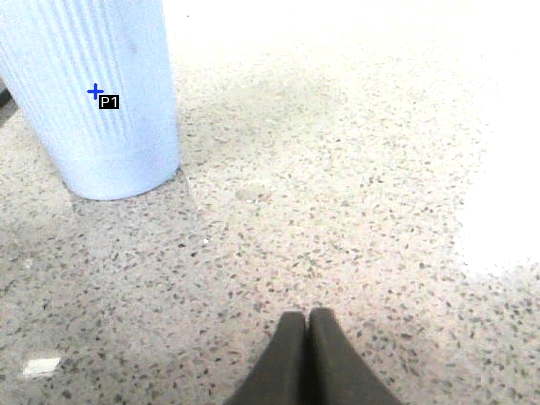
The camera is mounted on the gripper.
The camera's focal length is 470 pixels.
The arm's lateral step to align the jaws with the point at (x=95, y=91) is 9 cm to the left.
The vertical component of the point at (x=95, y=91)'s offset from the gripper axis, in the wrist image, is 5 cm up.
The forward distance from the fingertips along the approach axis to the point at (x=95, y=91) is 10 cm.
